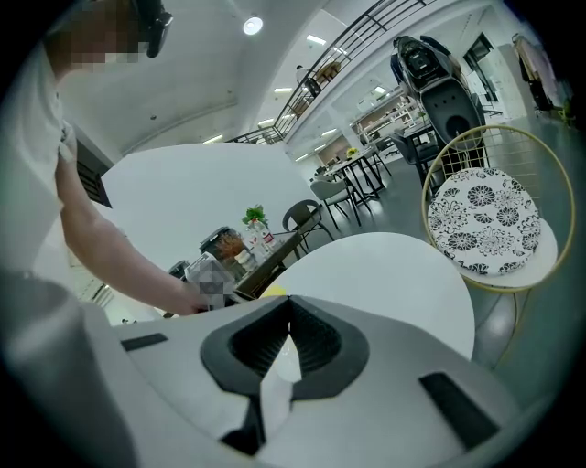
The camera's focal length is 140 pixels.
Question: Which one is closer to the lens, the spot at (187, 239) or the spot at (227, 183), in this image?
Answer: spot at (187, 239)

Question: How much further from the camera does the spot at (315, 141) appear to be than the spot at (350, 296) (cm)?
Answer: 545

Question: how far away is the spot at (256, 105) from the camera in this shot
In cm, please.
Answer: 516

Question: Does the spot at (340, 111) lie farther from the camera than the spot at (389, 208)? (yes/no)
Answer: yes

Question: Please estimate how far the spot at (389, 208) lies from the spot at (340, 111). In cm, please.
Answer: 408

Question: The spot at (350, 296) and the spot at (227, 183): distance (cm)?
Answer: 303

